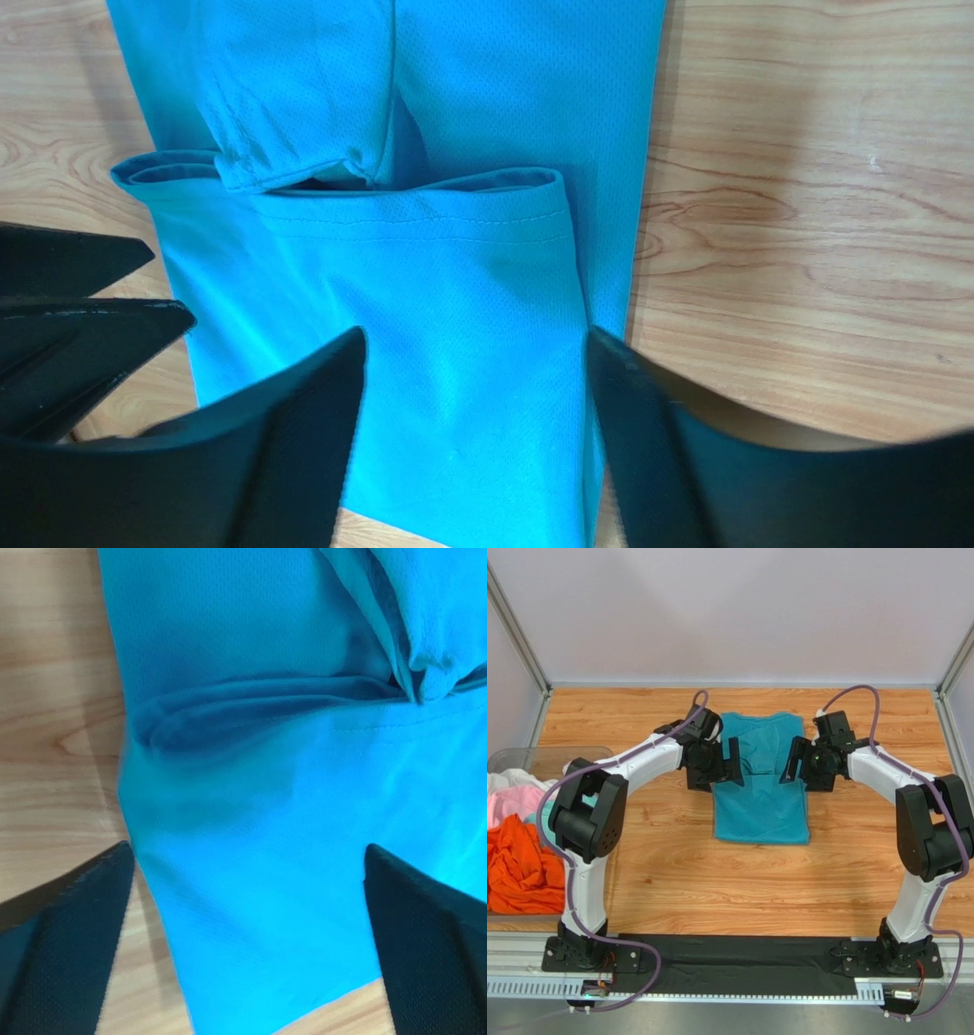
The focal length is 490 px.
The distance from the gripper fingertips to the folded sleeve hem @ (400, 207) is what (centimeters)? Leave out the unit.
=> 4.7
